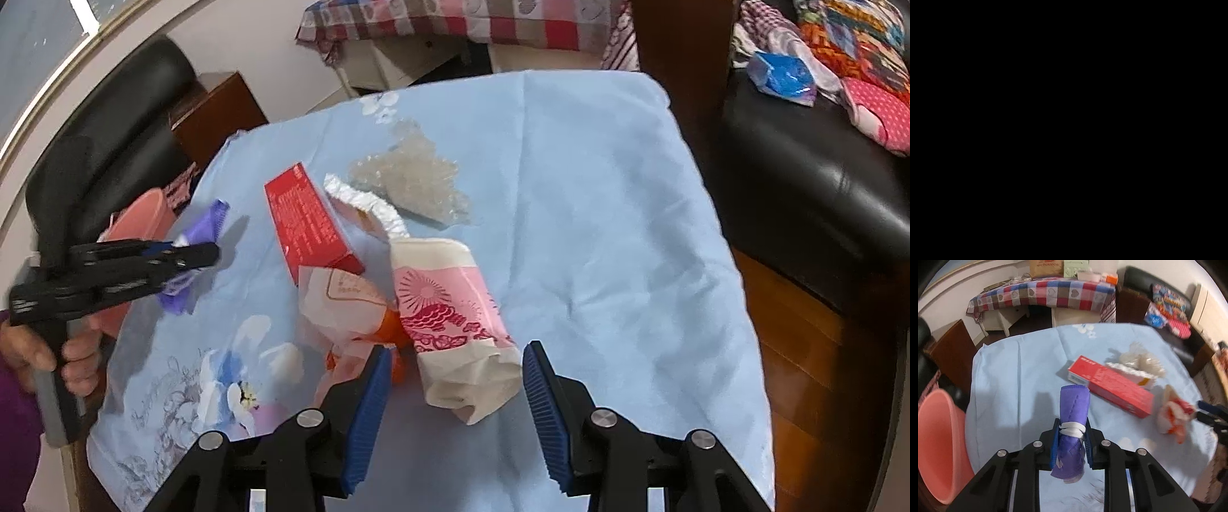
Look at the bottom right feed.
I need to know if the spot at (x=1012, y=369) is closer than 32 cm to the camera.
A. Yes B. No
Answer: A
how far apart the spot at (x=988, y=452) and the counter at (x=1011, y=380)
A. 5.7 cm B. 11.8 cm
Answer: B
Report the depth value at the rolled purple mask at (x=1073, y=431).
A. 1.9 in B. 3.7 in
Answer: B
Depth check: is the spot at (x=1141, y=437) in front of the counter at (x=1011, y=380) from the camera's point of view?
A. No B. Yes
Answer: B
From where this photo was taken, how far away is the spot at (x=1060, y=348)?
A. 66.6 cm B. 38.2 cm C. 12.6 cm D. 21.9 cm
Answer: D
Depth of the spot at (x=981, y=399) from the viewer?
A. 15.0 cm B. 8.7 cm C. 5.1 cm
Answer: A
